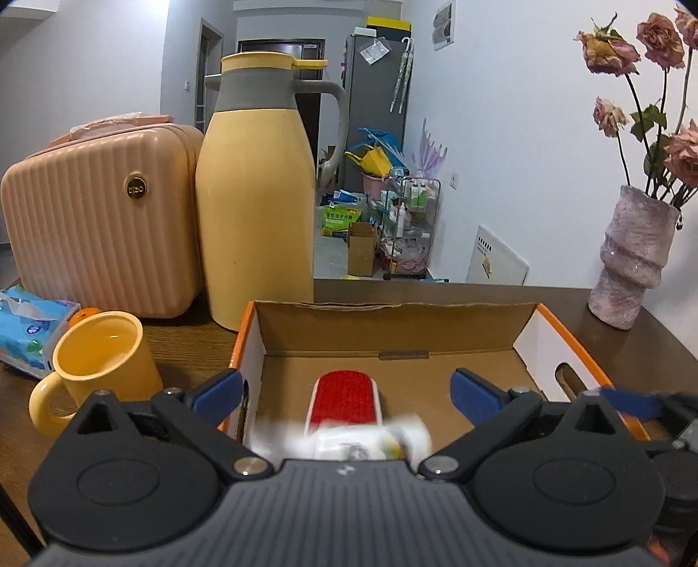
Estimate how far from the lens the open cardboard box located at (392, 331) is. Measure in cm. 34.4 centimeters
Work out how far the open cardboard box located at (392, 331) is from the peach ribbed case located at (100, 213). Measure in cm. 35.5 centimeters
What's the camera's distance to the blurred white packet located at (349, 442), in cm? 19.4 centimeters
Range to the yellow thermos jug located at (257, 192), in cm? 30.6 centimeters
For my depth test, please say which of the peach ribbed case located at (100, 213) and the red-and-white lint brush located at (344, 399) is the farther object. The peach ribbed case
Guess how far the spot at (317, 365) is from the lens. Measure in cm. 33.7 centimeters
